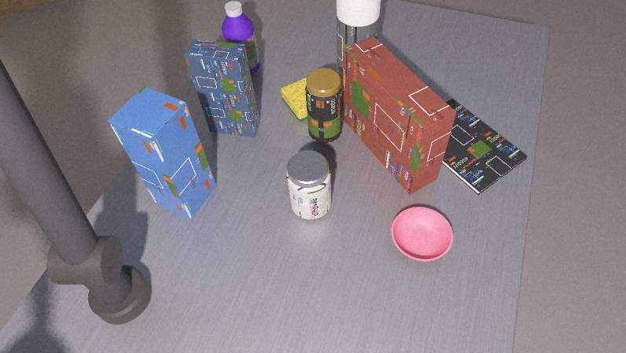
- Can you tell how much farther the camera is from the jar at 324,105 than from the box at 165,150?
- 12.4 centimeters
- Of the point at 113,324 and the point at 28,73, which one is farther from the camera?
- the point at 28,73
- is the point at 607,12 behind the point at 318,167 depth-wise
Return a boolean.
- true
- Of the point at 355,22 and the point at 415,123, which sits deeper in the scene?
- the point at 355,22
